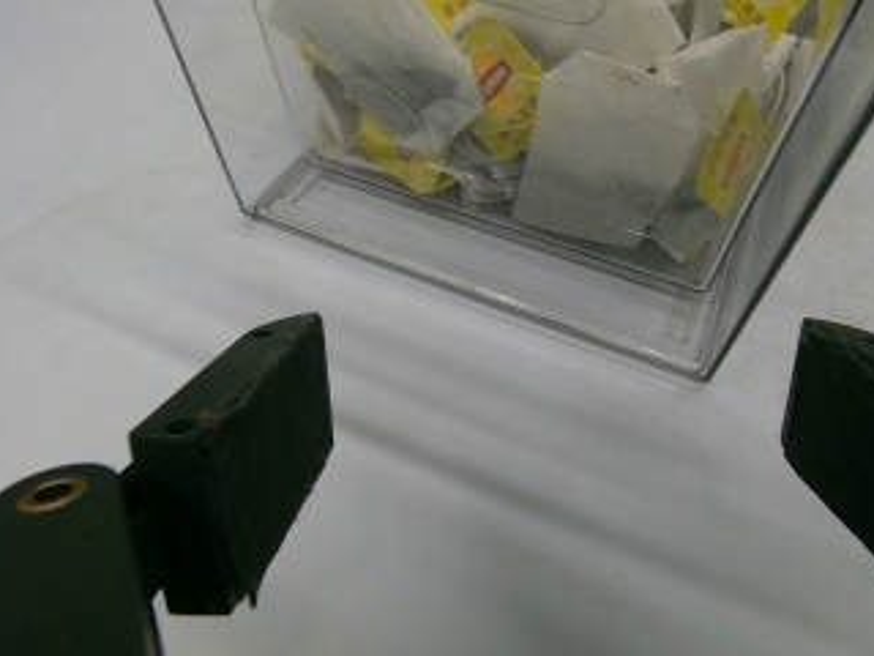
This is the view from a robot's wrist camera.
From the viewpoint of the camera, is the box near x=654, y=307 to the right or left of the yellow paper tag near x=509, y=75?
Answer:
Right.
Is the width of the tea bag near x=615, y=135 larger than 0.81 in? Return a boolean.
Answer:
True
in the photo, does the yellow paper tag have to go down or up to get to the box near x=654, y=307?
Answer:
Down.
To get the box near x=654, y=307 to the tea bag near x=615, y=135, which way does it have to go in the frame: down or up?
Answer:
Up.
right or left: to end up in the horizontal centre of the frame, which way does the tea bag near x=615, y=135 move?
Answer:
Left.
